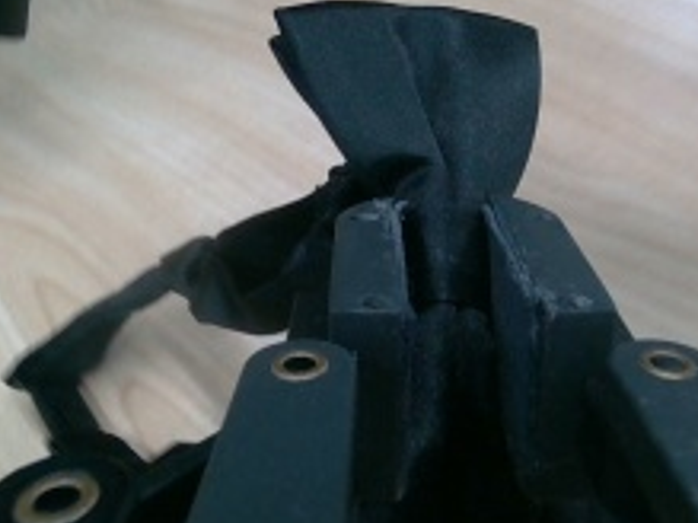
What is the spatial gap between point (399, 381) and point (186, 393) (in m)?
0.100

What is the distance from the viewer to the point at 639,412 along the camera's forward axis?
6.3cm

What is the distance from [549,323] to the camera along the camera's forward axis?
74 millimetres

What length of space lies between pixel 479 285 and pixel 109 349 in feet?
0.371

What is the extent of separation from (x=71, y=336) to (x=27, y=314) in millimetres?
23

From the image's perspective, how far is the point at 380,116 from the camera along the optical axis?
0.363 feet

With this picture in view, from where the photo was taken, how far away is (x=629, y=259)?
170mm

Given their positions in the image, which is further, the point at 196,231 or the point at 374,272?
the point at 196,231

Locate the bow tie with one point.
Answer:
(415, 94)

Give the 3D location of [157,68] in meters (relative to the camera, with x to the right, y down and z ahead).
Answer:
(-0.073, -0.074, 0.266)

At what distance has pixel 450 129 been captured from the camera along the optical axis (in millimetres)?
110

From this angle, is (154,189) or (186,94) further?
(186,94)

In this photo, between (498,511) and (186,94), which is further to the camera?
(186,94)

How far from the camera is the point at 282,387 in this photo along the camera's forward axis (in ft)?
0.222

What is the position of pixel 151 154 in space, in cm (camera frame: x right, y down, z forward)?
(-6.5, -3.5, 23.0)

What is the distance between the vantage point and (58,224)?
0.215 meters

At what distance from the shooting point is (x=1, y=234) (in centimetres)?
21.8
